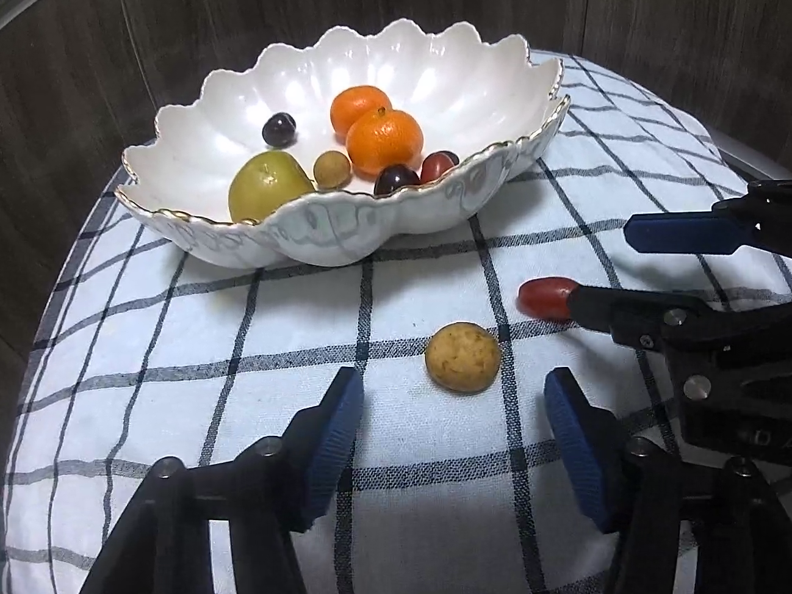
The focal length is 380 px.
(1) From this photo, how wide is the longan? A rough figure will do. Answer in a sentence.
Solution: To fit around the longan, the fingers should spread 27 millimeters.
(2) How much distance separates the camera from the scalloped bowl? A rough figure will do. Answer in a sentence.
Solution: In camera coordinates, the scalloped bowl has a depth of 286 millimeters.
